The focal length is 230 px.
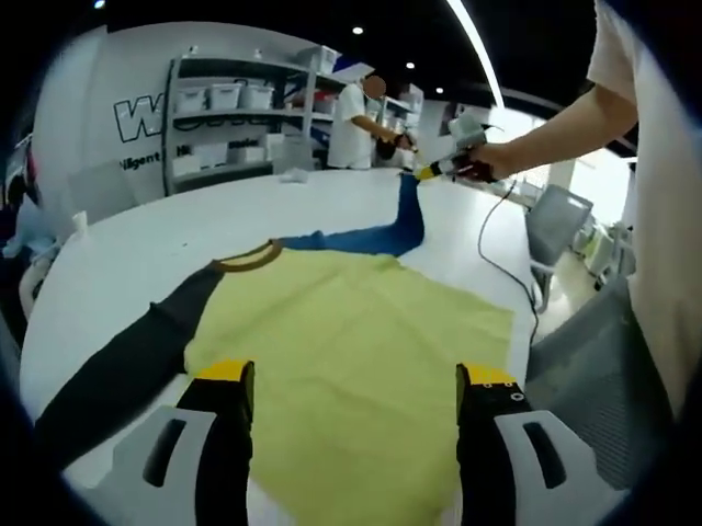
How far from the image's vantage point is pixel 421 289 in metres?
0.342

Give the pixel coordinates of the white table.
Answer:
[121, 241]

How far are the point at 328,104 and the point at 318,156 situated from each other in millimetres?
777

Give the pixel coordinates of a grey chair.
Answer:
(554, 214)

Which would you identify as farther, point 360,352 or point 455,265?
point 455,265

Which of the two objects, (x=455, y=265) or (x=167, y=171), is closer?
(x=455, y=265)

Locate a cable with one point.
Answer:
(499, 267)

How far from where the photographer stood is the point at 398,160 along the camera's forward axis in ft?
7.801

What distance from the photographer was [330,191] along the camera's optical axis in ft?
2.806

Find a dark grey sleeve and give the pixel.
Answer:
[121,367]

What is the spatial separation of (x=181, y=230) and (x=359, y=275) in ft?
1.447

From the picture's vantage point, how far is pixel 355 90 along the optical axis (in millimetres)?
1240

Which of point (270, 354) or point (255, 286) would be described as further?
point (255, 286)

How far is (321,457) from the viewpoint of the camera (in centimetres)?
13.0

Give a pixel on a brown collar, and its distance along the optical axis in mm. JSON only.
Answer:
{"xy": [247, 259], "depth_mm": 360}

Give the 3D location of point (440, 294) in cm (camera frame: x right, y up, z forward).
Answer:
(12.9, -4.8, 33.7)

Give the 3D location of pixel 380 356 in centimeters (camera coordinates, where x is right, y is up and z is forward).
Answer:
(2.5, -9.8, 22.9)

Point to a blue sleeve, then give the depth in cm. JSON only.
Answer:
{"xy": [368, 236], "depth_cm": 49.0}

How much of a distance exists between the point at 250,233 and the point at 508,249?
651mm

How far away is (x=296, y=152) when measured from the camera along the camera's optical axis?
6.987 ft

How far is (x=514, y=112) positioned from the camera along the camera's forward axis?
3.591 meters

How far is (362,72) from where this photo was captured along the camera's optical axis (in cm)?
311.4

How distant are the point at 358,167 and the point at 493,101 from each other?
5041 mm
